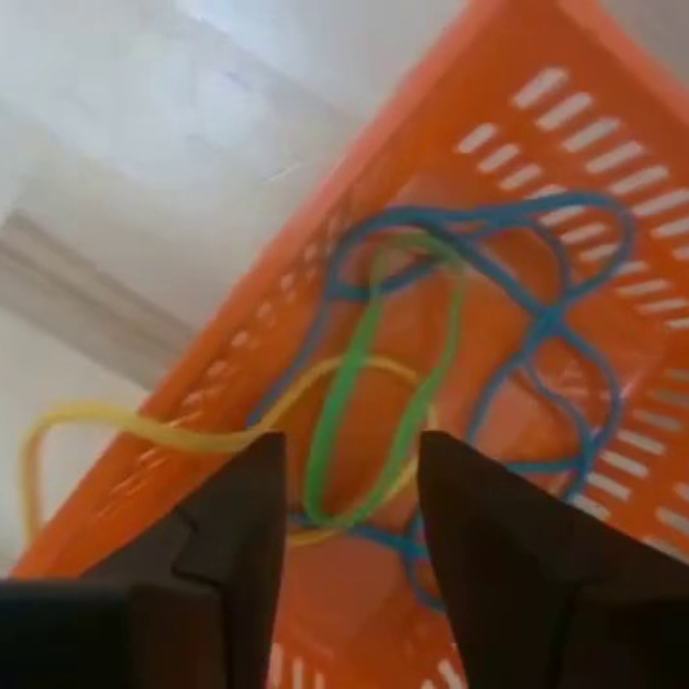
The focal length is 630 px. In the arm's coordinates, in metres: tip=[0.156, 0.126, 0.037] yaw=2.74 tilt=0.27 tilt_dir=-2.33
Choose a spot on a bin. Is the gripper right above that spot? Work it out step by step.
Bin: pixel (676, 364)
Where the gripper would land: (316, 398)
Gap right in the image ~ 0.095 m
Gap up in the image ~ 0.009 m
Image right, in the arm's axes = (cos(yaw), sin(yaw)) = (cos(2.74), sin(2.74)) = (-0.920, 0.391)
Image up, in the arm's axes = (-sin(yaw), cos(yaw)) = (-0.391, -0.920)
Move = gap right * image right + gap up * image up = 0.095 * (-0.920, 0.391) + 0.009 * (-0.391, -0.920) = (-0.091, 0.029) m
Goal = tip + move = (0.156, 0.126) + (-0.091, 0.029) = (0.065, 0.155) m
Distance to move = sqrt((-0.091)**2 + 0.029**2) = 0.096 m
Lined up (within 0.02 m)? 0.096 >= 0.02, so no
